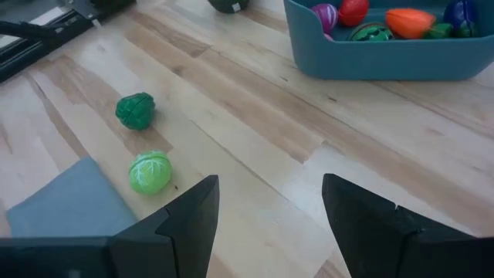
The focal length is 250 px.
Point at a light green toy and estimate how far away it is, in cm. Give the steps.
Location: (150, 172)
Edges: (150, 151), (150, 194)
Apparent size = 194 − 151 = 43 px
Actual size ≈ 4.8 cm
Distance from the camera = focal length × actual size ÷ apparent size = 250 × 4.8 ÷ 43 = 27.9 cm
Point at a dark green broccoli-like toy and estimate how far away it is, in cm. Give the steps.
Location: (134, 112)
Edges: (135, 94), (135, 129)
Apparent size = 129 − 94 = 35 px
Actual size ≈ 4.8 cm
Distance from the camera = focal length × actual size ÷ apparent size = 250 × 4.8 ÷ 35 = 34.3 cm
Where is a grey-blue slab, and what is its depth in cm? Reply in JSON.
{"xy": [78, 208], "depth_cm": 29.6}
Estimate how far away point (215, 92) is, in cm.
38.0
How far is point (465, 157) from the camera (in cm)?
26.9
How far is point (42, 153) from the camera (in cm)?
37.2
